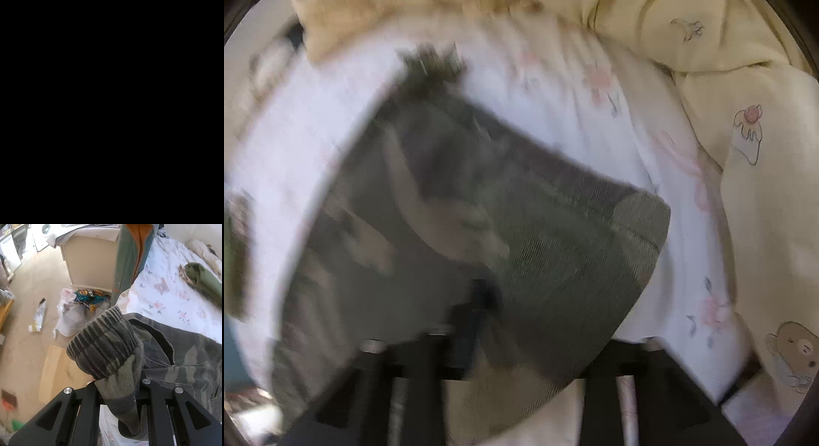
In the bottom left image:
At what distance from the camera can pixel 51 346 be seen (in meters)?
0.543

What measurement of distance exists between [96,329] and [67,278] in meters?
1.072

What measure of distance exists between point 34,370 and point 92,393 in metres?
0.778

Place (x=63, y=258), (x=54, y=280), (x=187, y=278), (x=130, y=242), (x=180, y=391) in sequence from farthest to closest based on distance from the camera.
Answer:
(x=54, y=280)
(x=63, y=258)
(x=187, y=278)
(x=130, y=242)
(x=180, y=391)

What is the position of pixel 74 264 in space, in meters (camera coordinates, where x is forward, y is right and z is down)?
(0.503, -0.230, -0.414)

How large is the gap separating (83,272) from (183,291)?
1.802ft

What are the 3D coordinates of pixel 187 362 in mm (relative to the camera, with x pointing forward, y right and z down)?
(195, 177, 64)

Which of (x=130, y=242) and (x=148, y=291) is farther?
(x=148, y=291)

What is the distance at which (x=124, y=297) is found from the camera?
30.2cm

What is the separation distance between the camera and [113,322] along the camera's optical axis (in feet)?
0.286

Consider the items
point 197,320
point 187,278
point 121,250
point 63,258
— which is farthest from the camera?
point 63,258

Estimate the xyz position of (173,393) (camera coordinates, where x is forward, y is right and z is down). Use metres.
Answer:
(0.059, 0.045, 0.043)

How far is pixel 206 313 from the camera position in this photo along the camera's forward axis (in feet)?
0.926

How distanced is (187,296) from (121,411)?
0.407 meters

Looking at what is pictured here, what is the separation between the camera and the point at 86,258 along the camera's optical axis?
0.449 meters

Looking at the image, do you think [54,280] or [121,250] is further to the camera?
[54,280]

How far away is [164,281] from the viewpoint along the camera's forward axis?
0.950 ft

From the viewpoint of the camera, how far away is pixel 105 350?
80 mm

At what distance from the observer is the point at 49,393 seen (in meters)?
0.447

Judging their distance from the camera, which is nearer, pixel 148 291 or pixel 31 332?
pixel 148 291

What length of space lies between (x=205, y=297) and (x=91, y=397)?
0.525 meters

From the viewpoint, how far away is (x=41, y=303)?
73.6cm
